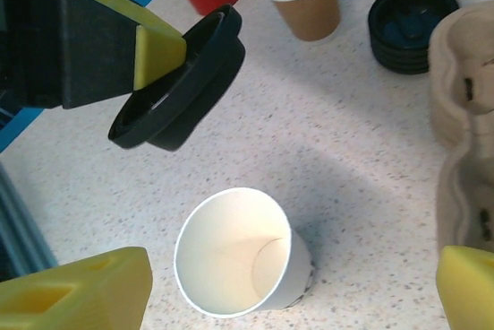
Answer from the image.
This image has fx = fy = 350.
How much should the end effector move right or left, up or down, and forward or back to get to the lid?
Left 0.043 m / up 0.027 m / forward 0.066 m.
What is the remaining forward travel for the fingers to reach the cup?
0.167 m.
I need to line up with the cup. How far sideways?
Left 0.045 m.
